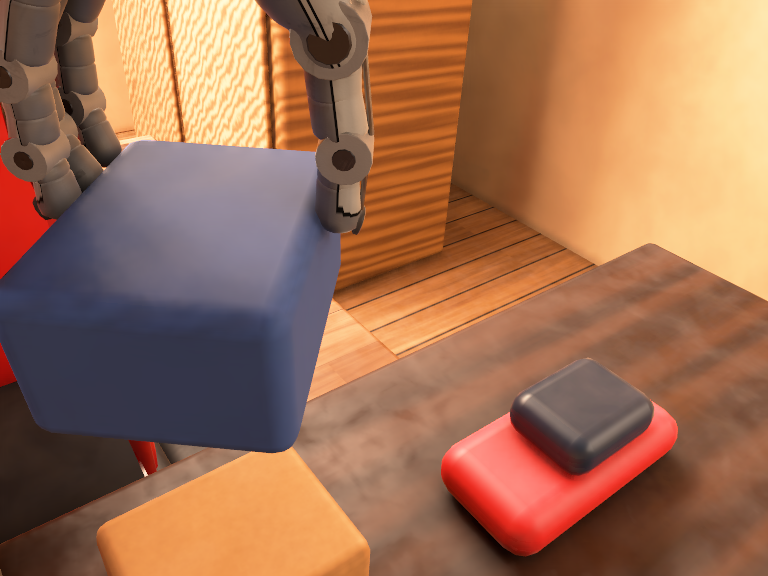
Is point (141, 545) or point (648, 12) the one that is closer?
point (141, 545)

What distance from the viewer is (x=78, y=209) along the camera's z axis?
0.696 feet

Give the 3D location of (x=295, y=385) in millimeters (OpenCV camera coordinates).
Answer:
(-27, 30, 194)

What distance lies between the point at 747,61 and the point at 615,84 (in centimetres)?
44.1

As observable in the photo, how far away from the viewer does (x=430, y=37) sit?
1970 mm

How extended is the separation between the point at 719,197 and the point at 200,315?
219.4cm

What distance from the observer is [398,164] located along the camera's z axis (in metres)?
2.15

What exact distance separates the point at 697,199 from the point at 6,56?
2.24m

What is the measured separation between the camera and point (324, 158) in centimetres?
20.2

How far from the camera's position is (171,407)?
194 millimetres

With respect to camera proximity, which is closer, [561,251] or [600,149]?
[600,149]

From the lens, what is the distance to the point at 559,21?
231.1 centimetres

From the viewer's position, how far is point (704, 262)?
2150 mm

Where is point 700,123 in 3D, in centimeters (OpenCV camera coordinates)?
(99.4, -51.7, 201.5)

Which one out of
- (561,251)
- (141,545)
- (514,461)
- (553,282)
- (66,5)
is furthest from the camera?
(561,251)

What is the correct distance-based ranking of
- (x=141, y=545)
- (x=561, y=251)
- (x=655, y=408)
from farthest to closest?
(x=561, y=251), (x=655, y=408), (x=141, y=545)

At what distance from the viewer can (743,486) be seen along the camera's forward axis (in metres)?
0.48

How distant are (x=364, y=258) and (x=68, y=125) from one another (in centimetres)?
203.9

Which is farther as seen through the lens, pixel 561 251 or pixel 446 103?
pixel 561 251

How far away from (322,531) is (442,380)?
22.9cm

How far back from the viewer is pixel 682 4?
194.6 cm

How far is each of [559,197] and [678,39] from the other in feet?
2.42

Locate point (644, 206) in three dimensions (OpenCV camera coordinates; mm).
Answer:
(920, -288, 2267)
